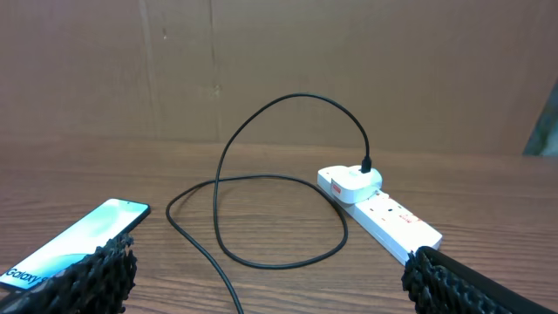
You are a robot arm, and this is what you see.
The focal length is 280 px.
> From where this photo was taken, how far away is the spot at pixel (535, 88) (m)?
0.543 metres from the camera.
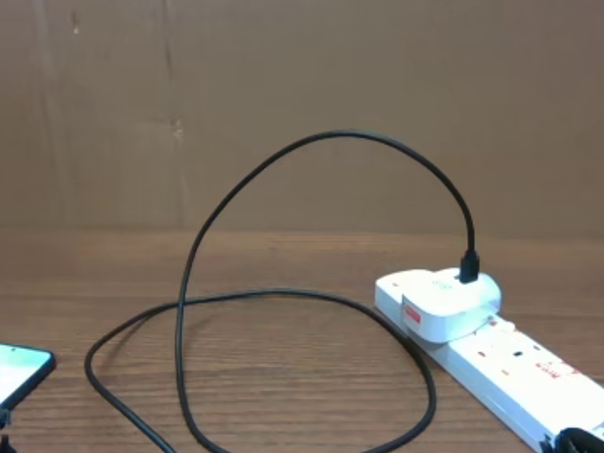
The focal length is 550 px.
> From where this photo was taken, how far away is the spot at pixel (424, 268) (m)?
0.547 metres from the camera.
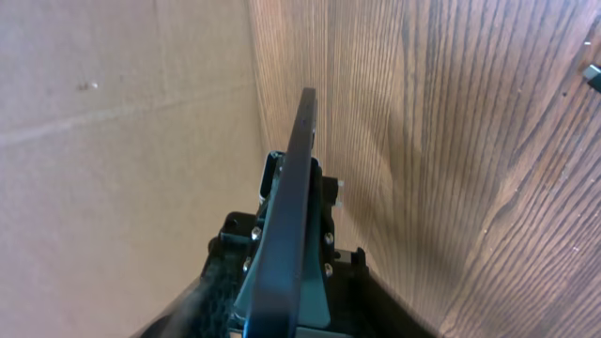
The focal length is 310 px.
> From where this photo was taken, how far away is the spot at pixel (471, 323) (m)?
0.348 metres from the camera.
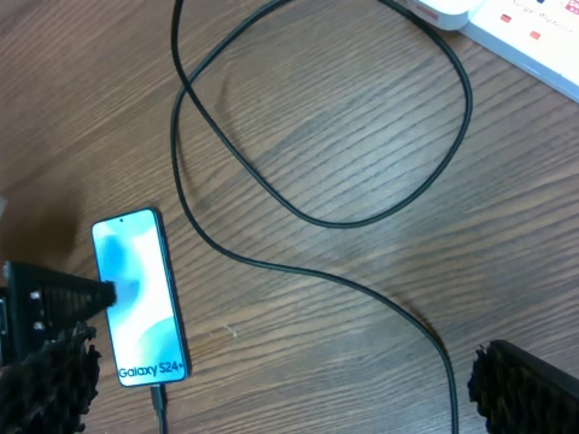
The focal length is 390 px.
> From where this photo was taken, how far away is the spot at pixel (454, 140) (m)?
0.292 metres from the camera.
